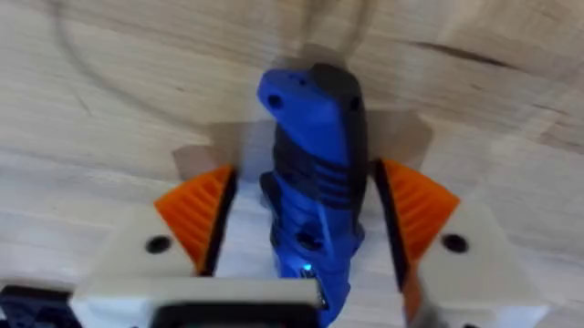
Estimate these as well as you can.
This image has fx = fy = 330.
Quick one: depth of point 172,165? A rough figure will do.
0.20 m
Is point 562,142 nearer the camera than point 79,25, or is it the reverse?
Point 79,25
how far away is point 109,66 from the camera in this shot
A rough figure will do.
0.16 m
